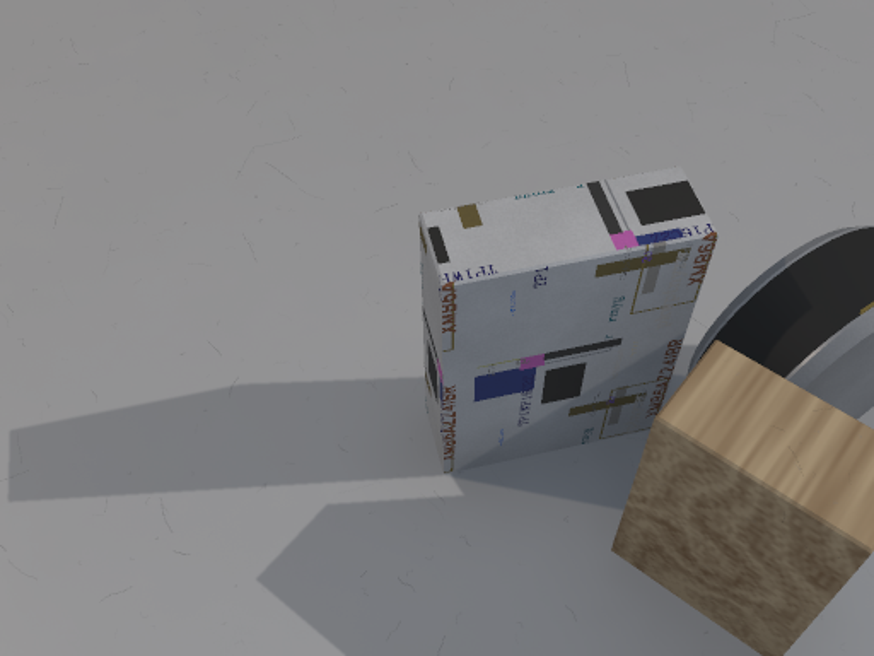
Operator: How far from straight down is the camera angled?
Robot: 36°
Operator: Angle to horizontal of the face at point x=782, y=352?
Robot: 45°
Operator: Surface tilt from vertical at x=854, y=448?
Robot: 90°
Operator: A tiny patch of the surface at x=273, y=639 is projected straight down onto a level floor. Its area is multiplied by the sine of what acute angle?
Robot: 90°
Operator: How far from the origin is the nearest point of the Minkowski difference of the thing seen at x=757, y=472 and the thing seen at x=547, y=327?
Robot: 2 cm
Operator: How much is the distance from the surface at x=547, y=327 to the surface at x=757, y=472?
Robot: 7 cm
